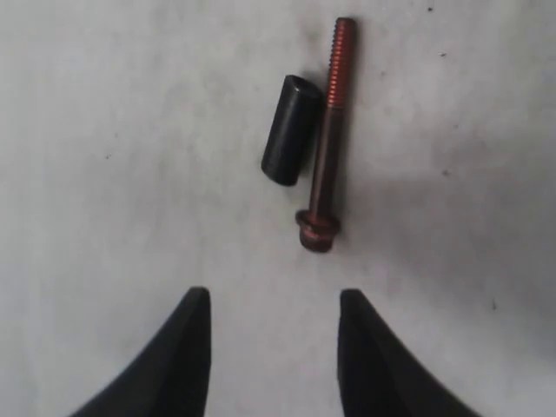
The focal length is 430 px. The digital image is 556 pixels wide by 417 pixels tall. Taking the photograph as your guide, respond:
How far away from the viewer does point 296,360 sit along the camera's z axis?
0.213 metres

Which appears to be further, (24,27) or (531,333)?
(24,27)

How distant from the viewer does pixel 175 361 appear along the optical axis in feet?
0.276

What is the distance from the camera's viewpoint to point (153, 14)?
0.203 metres

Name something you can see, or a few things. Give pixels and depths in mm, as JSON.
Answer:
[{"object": "short black sleeve", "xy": [290, 129], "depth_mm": 179}, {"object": "copper bolt", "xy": [327, 129], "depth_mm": 178}]

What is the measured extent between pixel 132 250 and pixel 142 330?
0.180 feet

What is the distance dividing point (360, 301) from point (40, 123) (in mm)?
229

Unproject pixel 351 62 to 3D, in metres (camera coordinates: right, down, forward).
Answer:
(0.024, -0.050, 0.171)

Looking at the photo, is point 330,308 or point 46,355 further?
point 46,355

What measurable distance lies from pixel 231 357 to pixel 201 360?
13.8 cm

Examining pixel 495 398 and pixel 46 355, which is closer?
pixel 495 398

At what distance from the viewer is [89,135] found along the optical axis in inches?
9.49

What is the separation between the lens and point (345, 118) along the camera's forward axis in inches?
7.01

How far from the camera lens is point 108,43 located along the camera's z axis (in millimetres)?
218

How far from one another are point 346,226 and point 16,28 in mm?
216

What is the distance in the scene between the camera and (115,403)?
0.238ft

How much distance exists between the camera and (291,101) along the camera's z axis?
175mm

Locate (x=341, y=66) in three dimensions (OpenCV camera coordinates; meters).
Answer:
(0.020, -0.048, 0.170)
